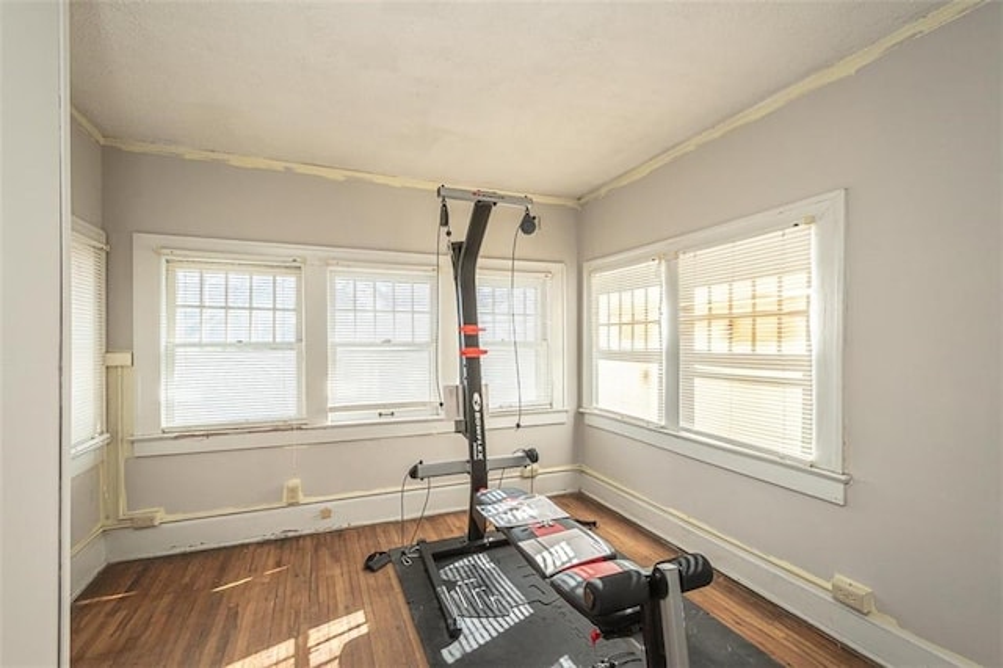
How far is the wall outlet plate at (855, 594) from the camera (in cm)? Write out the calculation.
Endpoints: (830, 583), (874, 605)
Real size ≈ 21.3 cm
Apparent size = sqrt((874 - 830)^2 + (605 - 583)^2) = 49 px
Focal length ≈ 460 px
Distance = focal length * real size / apparent size = 460 * 21.3 / 49 = 200.0 cm
